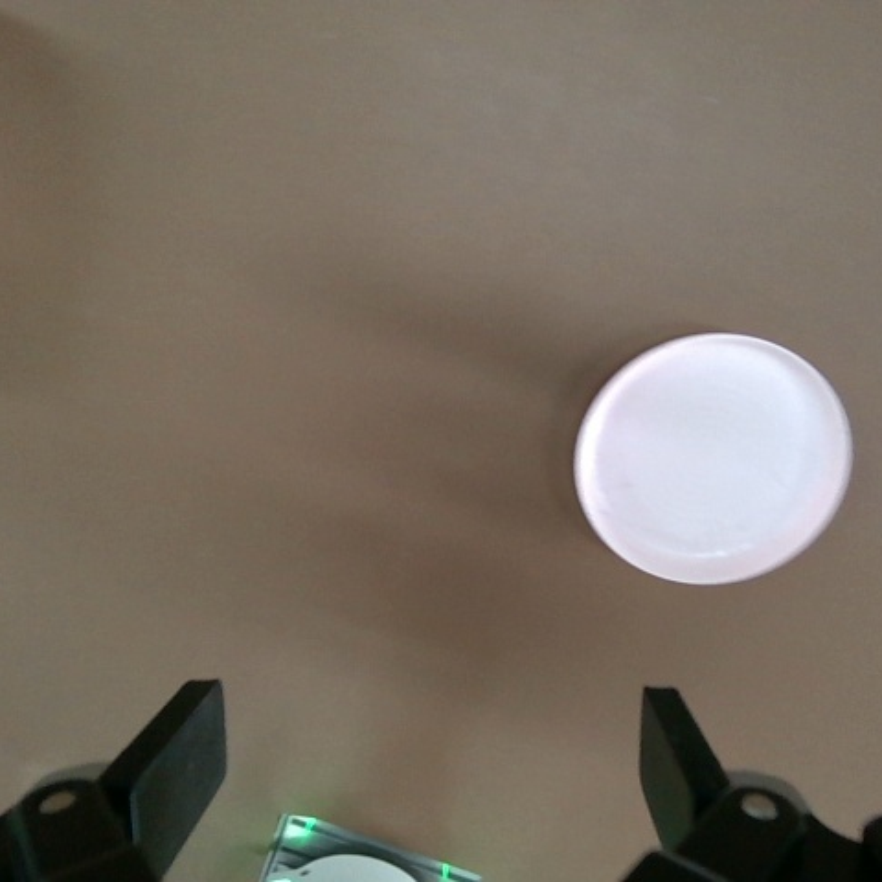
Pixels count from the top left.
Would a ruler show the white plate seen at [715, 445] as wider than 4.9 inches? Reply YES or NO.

YES.

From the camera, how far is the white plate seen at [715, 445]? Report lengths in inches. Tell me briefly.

19.8 inches, roughly.

